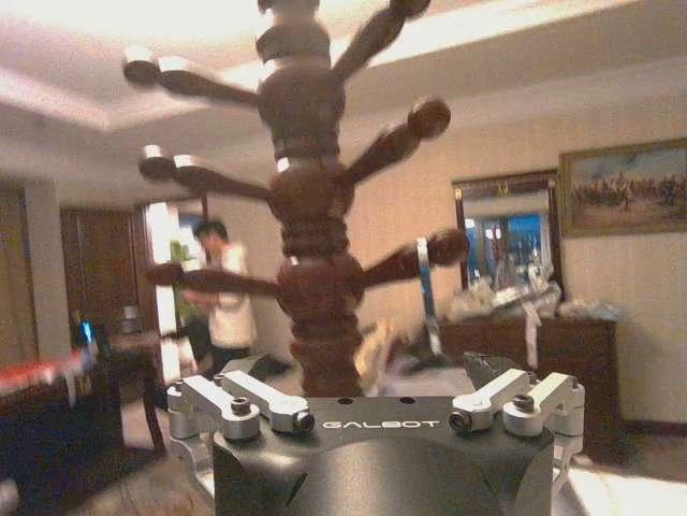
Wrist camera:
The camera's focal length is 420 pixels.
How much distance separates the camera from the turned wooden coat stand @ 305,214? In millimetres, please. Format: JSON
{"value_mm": 401}
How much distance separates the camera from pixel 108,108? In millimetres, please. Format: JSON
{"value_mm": 3244}
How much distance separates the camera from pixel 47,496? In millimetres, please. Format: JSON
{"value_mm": 2554}
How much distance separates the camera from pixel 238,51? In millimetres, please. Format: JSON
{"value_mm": 2544}
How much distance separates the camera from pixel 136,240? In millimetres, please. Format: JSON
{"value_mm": 4469}
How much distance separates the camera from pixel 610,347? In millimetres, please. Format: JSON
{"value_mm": 2576}
